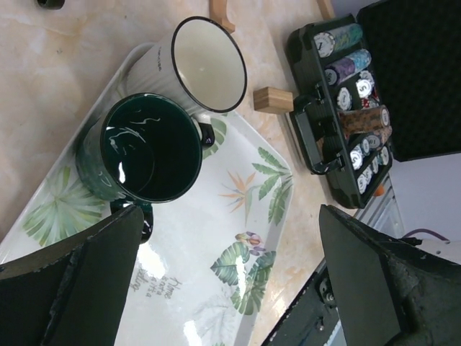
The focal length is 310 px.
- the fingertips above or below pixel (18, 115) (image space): below
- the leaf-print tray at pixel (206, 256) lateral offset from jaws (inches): left: 1.1
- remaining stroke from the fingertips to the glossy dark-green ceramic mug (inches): 5.6
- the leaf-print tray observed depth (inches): 14.9
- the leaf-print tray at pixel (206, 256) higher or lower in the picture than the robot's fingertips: lower
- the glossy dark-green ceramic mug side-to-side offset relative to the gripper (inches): left: 3.7
